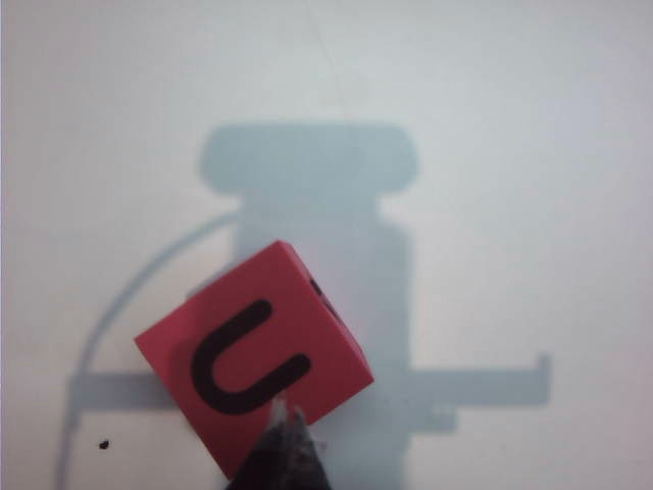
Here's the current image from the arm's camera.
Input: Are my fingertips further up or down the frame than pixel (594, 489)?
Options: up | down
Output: up
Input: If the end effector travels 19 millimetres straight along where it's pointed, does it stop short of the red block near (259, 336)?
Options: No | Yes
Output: Yes
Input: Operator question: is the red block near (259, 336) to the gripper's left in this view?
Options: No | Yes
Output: Yes
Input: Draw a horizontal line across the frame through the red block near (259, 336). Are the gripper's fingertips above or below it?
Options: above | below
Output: below
